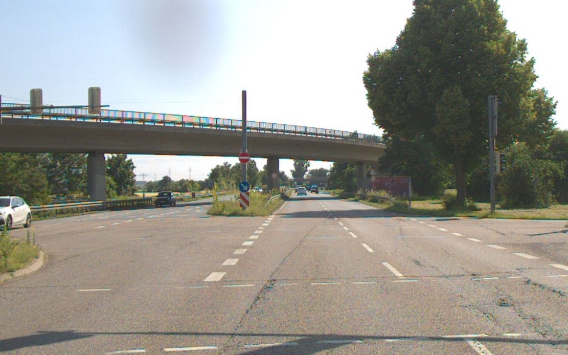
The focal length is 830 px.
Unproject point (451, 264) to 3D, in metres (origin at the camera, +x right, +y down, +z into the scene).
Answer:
(3.41, 1.68, 16.66)

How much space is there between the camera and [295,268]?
15791 mm

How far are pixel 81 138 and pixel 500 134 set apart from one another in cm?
3667

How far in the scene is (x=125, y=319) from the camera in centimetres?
983

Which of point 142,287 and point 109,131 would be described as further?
point 109,131

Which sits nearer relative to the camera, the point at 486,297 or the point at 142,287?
the point at 486,297

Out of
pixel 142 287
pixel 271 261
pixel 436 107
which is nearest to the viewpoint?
pixel 142 287

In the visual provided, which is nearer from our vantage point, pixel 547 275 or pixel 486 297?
pixel 486 297

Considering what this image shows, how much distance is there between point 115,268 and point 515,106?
40.3 metres

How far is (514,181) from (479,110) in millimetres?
14368

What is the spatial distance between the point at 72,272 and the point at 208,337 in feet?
24.0

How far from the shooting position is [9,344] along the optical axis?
8149 millimetres

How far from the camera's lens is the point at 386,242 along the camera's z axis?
76.7 ft

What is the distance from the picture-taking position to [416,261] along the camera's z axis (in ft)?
57.4

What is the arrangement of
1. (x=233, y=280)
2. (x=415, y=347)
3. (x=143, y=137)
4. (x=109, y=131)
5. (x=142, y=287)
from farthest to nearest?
1. (x=143, y=137)
2. (x=109, y=131)
3. (x=233, y=280)
4. (x=142, y=287)
5. (x=415, y=347)

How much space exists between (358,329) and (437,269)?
279 inches

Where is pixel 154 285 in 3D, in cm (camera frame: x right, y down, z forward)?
(-203, 162, 1307)

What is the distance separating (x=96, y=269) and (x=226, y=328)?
7226 mm

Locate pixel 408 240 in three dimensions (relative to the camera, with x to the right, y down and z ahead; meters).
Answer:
(3.67, 1.77, 24.24)

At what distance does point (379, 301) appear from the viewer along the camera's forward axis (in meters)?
11.3

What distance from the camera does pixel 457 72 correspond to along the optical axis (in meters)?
53.6

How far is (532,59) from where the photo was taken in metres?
53.7

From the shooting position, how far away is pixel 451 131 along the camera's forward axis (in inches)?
2050
